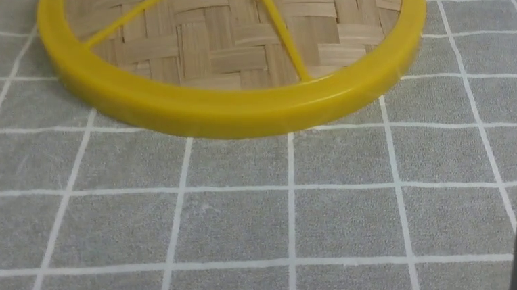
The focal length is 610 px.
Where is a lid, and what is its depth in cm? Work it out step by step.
Pixel: (230, 18)
Opposite edges: (42, 39), (425, 4)
Span in the image = sqrt((425 - 42)^2 + (39 - 4)^2) = 385 px
True span: about 21.2 cm
Distance = focal length * true span / span in the image = 610 * 21.2 / 385 = 33.6 cm
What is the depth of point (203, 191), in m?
0.278
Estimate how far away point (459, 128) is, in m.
0.313
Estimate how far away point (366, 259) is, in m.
0.254
